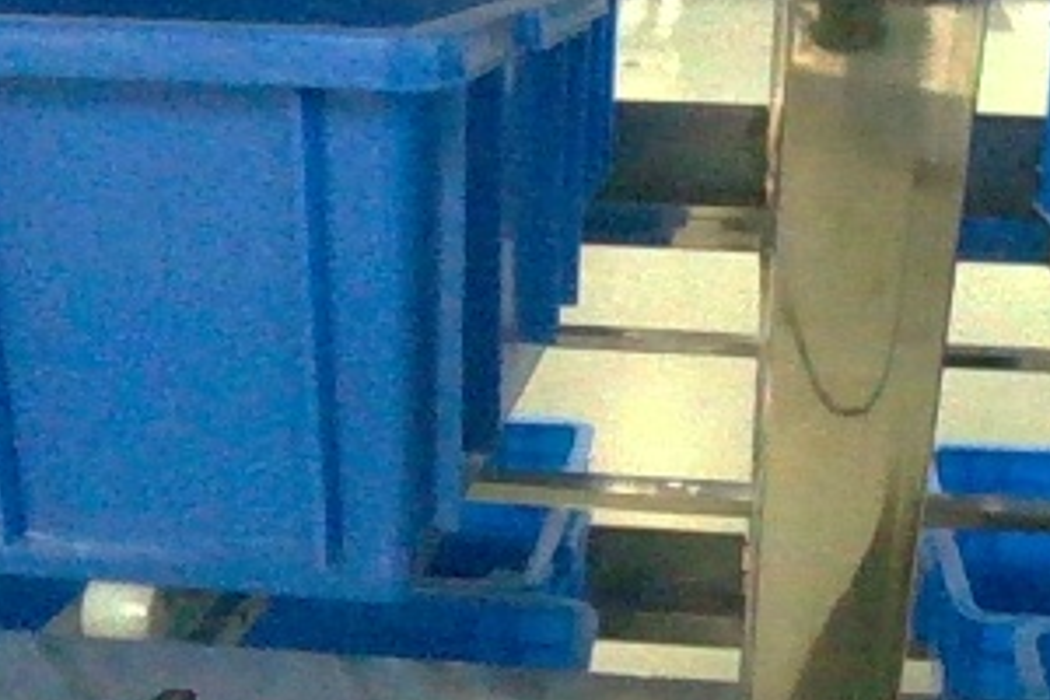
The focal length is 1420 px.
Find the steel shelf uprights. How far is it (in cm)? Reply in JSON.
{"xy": [876, 215], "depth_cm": 30.3}
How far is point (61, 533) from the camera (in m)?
0.45
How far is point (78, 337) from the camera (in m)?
0.42
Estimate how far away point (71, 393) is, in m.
0.43
